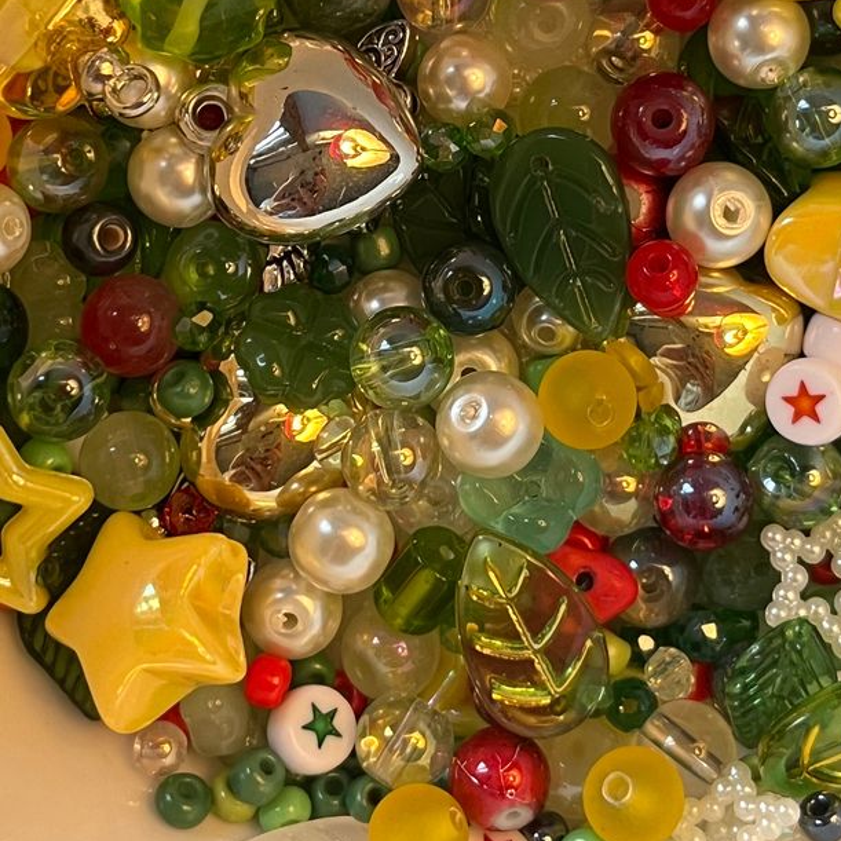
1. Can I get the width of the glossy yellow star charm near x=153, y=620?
About 0.6 inches.
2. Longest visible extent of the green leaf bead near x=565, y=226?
About 0.7 inches.
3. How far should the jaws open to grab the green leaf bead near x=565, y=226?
About 0.4 inches.
